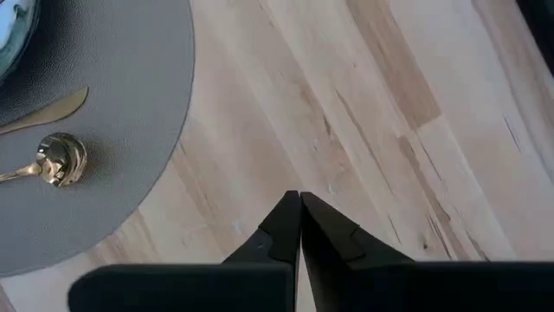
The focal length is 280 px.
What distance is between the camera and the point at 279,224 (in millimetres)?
75

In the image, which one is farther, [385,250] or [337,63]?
[337,63]

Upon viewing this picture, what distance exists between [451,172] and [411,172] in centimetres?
3.4

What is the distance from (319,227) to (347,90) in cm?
18.0

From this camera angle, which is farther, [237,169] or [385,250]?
[237,169]

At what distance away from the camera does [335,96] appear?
0.765 ft

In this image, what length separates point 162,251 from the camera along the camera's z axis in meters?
0.235

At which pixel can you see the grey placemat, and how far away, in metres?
[112,130], 0.232 metres

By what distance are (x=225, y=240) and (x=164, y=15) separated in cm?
19.3

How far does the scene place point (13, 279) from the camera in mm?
234

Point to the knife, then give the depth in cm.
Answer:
(48, 113), 23.0 cm

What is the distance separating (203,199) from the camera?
0.769 ft

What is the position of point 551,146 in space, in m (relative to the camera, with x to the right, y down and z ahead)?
(0.234, -0.009, 0.236)

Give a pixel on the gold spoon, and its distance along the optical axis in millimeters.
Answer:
(53,162), 215 millimeters

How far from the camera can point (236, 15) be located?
0.230 meters

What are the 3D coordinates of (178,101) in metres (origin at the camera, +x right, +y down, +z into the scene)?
(-0.079, -0.045, 0.232)

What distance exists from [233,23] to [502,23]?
22.4 cm

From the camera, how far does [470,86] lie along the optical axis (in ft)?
0.768

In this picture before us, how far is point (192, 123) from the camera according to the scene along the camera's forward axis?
0.763 feet
